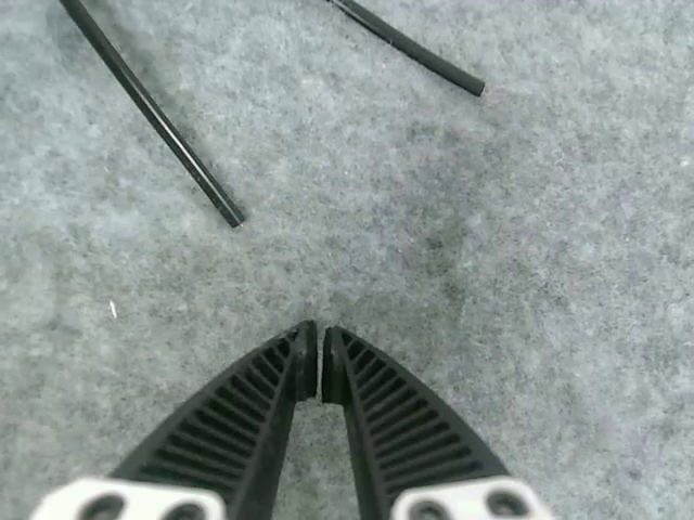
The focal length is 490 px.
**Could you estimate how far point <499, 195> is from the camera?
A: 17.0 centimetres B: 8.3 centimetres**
A

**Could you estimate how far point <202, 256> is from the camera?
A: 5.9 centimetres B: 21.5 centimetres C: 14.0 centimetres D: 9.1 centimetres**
C

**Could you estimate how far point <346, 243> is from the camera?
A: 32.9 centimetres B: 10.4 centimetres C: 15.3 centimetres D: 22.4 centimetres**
C

